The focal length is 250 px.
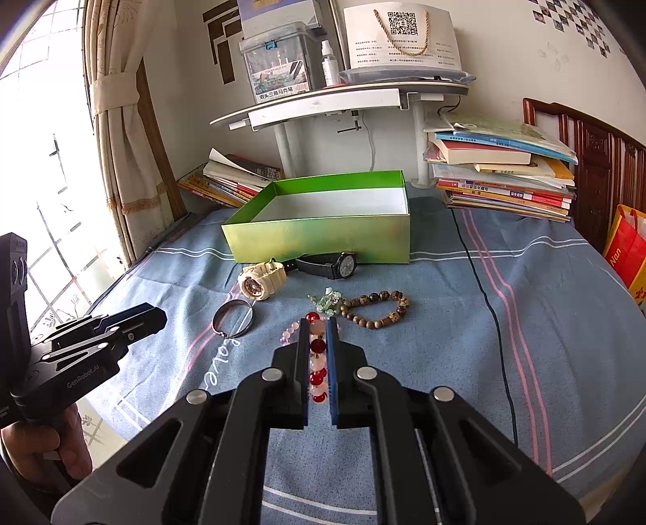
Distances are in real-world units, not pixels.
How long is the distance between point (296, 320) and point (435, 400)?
0.23m

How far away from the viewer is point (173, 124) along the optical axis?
0.55 metres

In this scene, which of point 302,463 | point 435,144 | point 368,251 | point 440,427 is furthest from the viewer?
point 435,144

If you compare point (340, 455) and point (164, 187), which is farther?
point (164, 187)

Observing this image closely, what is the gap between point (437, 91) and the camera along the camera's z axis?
0.28 metres

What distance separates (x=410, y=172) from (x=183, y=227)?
0.62 m

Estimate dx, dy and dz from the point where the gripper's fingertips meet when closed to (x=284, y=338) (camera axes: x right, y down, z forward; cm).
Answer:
(-3.8, 4.4, 12.6)

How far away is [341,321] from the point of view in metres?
0.26

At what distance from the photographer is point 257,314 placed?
0.964 ft

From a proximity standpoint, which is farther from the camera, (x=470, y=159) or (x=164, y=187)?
(x=164, y=187)

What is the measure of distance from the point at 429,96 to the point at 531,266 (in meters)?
0.29

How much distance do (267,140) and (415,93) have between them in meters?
0.47

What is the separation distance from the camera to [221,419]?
5.8 cm

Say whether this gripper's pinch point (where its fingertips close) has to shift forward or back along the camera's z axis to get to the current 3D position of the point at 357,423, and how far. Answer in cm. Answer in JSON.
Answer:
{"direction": "back", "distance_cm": 6.8}

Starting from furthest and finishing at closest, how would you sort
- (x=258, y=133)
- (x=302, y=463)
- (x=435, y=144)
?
(x=258, y=133) > (x=435, y=144) > (x=302, y=463)

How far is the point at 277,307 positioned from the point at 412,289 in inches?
6.45

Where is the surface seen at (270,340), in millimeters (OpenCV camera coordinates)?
(-53, 84, 256)

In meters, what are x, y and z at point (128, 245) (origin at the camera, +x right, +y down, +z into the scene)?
(-0.461, -0.041, 0.470)

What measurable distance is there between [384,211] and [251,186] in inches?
13.04

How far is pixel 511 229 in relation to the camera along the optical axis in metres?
0.32

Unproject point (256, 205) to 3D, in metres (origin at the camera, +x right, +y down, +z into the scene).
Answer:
(-0.118, -0.108, 0.455)

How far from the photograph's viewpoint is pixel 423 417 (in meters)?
0.06

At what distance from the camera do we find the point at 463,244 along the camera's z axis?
330mm

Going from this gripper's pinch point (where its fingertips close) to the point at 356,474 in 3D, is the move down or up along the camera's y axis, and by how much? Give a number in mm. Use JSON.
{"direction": "down", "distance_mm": 118}

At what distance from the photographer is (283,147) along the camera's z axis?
0.58 metres

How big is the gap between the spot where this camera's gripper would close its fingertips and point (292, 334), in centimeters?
12.7
